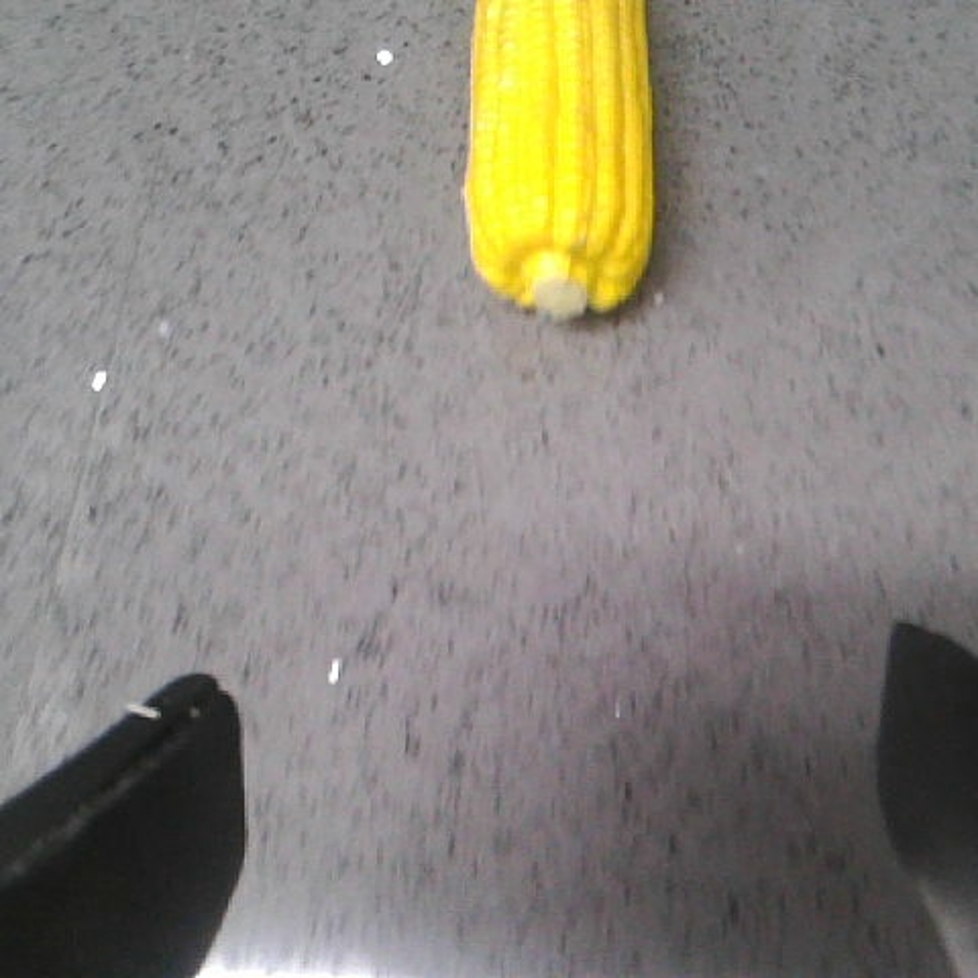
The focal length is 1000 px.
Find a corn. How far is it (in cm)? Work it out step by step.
Position in the image: (561, 153)
Edge pixels: (469, 158), (650, 158)
Apparent span = 650 − 469 = 181 px
True span ≈ 4.8 cm
Depth = focal length × true span / apparent span = 1000 × 4.8 / 181 = 26.5 cm
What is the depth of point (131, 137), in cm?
31.3
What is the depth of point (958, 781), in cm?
9.8
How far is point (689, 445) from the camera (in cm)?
27.2
